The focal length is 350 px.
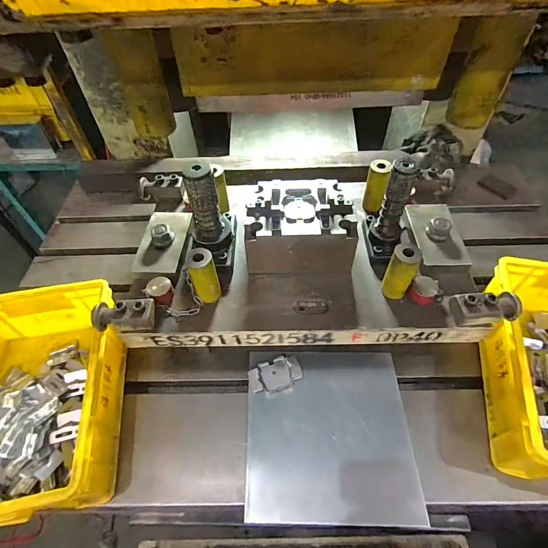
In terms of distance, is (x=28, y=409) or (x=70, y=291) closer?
(x=28, y=409)

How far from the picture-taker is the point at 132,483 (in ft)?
1.785

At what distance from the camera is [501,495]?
52.5 cm

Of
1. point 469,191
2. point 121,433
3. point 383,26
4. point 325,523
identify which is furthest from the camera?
point 469,191

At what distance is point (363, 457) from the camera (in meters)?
0.551

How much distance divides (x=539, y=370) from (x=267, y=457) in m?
0.481

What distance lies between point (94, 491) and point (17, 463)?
0.371ft

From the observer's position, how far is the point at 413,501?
1.685 ft

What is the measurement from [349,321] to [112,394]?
41.7cm

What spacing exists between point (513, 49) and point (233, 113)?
1146 millimetres

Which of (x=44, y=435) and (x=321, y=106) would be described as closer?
(x=44, y=435)

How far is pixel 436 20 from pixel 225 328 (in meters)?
0.455

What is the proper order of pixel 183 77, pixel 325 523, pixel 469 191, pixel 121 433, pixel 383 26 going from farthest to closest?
pixel 469 191 → pixel 121 433 → pixel 325 523 → pixel 183 77 → pixel 383 26

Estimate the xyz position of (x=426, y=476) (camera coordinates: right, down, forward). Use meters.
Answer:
(0.245, 0.325, 0.556)

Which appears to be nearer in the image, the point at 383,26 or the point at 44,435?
the point at 383,26

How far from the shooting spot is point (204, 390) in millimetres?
666

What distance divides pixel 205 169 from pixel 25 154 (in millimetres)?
1224

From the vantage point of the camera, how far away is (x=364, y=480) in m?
0.536

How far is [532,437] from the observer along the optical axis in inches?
17.85

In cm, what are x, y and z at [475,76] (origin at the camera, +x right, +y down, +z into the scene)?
(17.7, -17.3, 30.4)

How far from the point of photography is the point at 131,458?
566 millimetres

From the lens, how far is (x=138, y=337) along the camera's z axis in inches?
22.19

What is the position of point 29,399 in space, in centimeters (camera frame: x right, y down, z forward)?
(-39.3, 20.3, 56.0)
